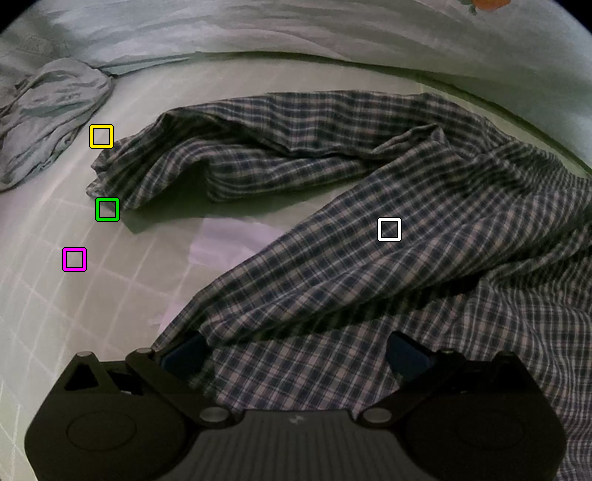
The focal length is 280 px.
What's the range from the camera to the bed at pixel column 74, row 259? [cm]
about 16.3 cm
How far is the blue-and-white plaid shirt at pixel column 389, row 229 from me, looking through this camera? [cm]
about 17.0 cm
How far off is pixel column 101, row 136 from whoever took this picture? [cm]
about 23.8 cm
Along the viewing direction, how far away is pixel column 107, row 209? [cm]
about 18.5 cm
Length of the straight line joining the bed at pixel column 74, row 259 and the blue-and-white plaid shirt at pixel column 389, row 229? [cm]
about 23.9 cm
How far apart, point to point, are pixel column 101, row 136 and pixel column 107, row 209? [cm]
about 14.2 cm
